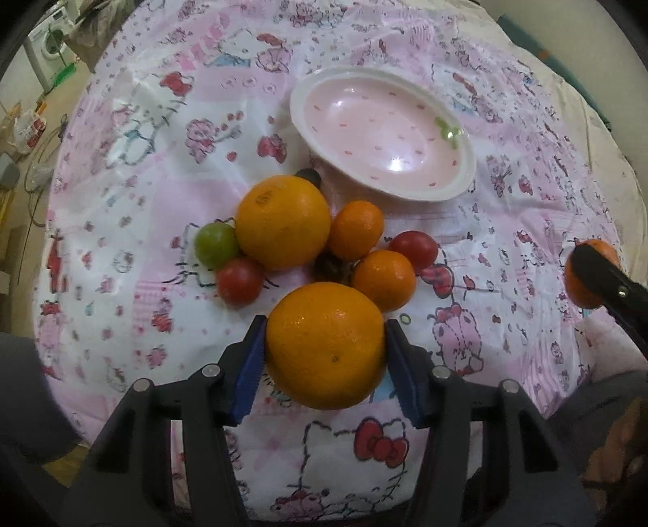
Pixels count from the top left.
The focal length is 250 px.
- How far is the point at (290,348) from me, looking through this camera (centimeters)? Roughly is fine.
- Roughly 10 centimeters from the viewpoint.
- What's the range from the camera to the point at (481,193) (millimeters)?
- Depth: 238 millimeters.
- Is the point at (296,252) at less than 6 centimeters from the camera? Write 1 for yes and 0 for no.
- 0
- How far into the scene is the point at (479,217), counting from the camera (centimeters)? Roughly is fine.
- Roughly 22 centimeters.
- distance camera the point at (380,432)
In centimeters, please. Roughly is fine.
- The camera is 13 centimeters from the point at (380,432).
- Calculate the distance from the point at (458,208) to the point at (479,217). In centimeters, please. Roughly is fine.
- About 3 centimeters, straight-line.
